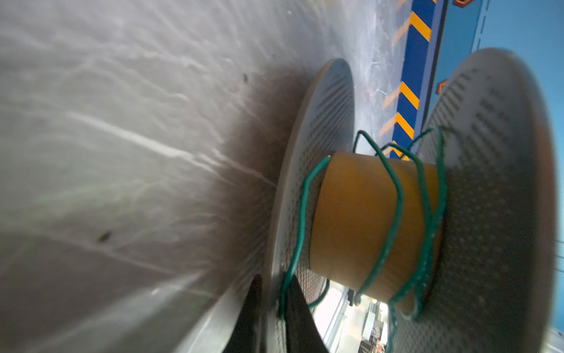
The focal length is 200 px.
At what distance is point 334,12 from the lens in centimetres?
14.8

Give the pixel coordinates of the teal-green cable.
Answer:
[399,200]

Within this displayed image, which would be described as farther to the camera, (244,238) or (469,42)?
(469,42)

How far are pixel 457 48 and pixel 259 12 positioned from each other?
0.68m

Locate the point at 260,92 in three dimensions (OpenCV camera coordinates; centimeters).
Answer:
(-0.7, -3.6, 9.6)

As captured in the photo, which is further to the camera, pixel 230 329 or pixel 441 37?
pixel 441 37

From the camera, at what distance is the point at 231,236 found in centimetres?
9.5

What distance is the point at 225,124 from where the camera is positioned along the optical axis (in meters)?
0.08

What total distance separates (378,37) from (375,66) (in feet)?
0.11

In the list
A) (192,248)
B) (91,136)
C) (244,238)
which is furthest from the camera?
(244,238)

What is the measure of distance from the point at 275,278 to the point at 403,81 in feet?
2.31

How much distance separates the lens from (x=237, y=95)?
0.277ft

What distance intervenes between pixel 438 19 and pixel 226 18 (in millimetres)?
708

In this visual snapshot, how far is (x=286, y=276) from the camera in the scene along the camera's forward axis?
0.09 metres

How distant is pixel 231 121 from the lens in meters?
0.08

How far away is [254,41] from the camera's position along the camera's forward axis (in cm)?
8.7

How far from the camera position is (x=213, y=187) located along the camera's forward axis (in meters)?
0.08

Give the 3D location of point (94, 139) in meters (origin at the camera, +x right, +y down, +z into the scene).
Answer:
(-0.045, -0.008, 0.050)
